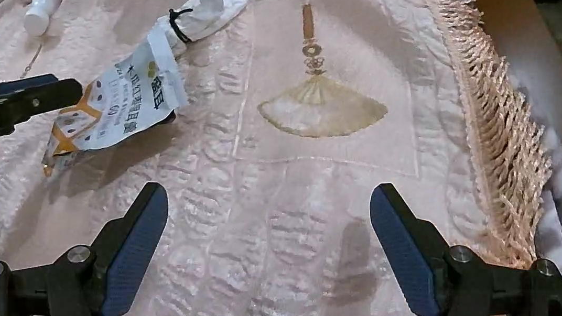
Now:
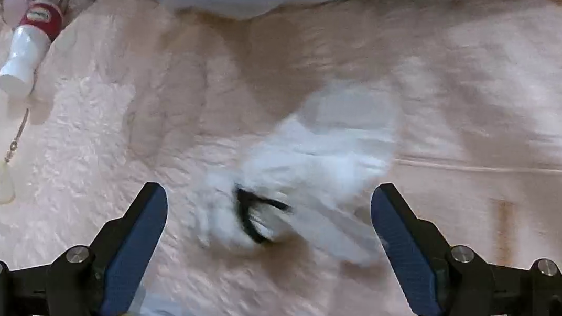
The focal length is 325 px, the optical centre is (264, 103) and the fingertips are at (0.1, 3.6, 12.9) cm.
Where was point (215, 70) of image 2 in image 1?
out of view
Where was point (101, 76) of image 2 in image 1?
[101, 9]
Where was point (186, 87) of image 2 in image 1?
[155, 2]
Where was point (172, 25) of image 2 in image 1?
out of view
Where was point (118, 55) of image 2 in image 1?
out of view
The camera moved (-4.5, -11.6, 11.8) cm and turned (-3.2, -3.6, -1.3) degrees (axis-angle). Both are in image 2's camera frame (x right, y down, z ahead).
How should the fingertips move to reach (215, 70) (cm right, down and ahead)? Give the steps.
Match in image 1: out of view, so can't triangulate
Estimated depth ~ 19.2 cm
Right of the camera = (x - centre x) * depth / focal length = (215 - 264) * 19.2 / 325 = -2.9 cm
Down from the camera = (y - centre y) * depth / focal length = (70 - 103) * 19.2 / 325 = -1.9 cm
From the fingertips = (right, down, depth) - fingertips = (-2.9, -1.9, 19.2) - (0.1, 3.6, 12.9) = (-3.0, -5.5, 6.3) cm
If I closed now, would that point be between the fingertips? no
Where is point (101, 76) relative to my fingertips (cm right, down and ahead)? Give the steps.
Match in image 1: (101, 9)
Lens distortion: too large to triangulate
Estimated depth ~ 23.2 cm
Right of the camera ~ -12.8 cm
Down from the camera ~ -2.1 cm
From the fingertips = (right, down, depth) - fingertips = (-12.8, -2.1, 23.2) - (0.1, 3.6, 12.9) = (-12.9, -5.7, 10.3) cm
If I closed now, would that point be between the fingertips? no
